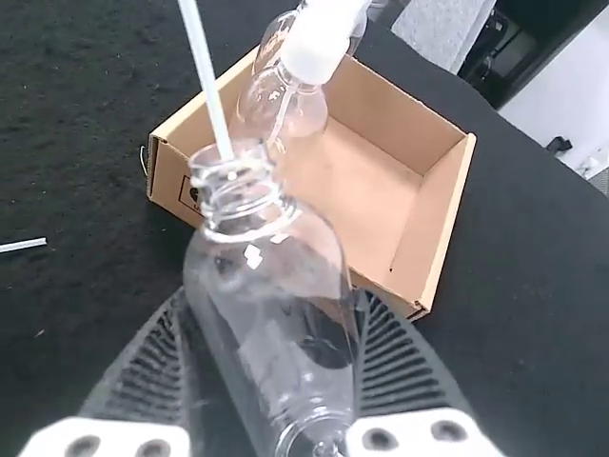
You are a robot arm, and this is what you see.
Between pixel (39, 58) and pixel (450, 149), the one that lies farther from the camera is pixel (450, 149).
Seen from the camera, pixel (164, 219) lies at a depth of 23 cm.
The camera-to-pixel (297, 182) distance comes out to 27 cm.
